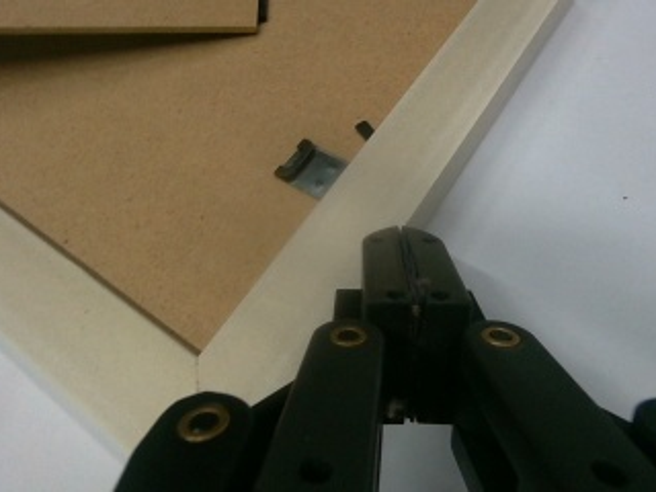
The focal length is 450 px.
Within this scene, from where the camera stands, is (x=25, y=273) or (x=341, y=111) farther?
(x=341, y=111)

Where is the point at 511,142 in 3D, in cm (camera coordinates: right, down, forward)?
(5.9, -3.3, 13.8)

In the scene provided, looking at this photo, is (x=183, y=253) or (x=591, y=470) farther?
(x=183, y=253)

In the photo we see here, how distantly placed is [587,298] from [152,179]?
0.14 meters

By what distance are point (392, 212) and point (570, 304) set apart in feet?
0.17

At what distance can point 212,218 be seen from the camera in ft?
0.44

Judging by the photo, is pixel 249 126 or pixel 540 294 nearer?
pixel 540 294

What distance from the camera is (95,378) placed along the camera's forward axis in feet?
0.33

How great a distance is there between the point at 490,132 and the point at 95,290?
0.12 m

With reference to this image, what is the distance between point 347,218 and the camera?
117 mm

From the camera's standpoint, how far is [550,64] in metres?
0.15

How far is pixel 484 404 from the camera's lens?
6.1 cm

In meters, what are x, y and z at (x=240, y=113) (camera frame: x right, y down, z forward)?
(-0.032, -0.049, 0.167)

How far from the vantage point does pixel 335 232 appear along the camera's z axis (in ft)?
0.38

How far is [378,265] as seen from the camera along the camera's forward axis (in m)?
0.09

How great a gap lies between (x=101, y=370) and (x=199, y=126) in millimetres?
97

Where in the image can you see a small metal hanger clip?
(304, 162)

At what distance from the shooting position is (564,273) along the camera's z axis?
0.383 feet
